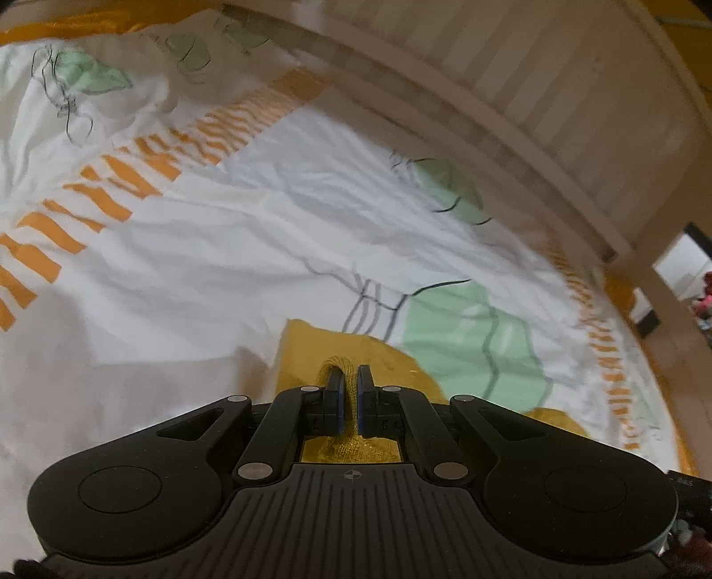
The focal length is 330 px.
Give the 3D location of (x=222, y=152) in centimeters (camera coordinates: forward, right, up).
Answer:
(36.2, -16.0, 18.0)

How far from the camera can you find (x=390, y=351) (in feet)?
0.913

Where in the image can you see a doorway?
(685, 276)

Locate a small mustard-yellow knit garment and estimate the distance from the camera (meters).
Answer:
(307, 352), 0.233 meters

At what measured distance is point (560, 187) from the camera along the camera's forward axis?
0.905 meters

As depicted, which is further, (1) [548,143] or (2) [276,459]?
(1) [548,143]

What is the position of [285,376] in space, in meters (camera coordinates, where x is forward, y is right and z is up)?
(0.209, -0.043, -0.051)

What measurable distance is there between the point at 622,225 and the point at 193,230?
1424 mm

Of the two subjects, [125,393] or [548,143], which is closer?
[125,393]

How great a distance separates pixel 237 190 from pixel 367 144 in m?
0.399

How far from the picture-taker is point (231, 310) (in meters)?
0.221

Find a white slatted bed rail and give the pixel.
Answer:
[490,89]

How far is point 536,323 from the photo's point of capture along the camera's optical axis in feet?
1.492

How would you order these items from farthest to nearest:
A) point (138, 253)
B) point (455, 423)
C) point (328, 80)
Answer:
point (328, 80)
point (138, 253)
point (455, 423)

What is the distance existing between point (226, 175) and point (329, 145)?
10.18 inches

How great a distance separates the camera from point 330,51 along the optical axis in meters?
0.769

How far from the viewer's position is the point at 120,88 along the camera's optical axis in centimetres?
29.0

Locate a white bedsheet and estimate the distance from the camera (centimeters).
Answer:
[187, 267], 22.8 centimeters

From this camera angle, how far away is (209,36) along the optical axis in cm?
49.7

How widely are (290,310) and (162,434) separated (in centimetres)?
18.5

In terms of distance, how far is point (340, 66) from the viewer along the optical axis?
798 millimetres
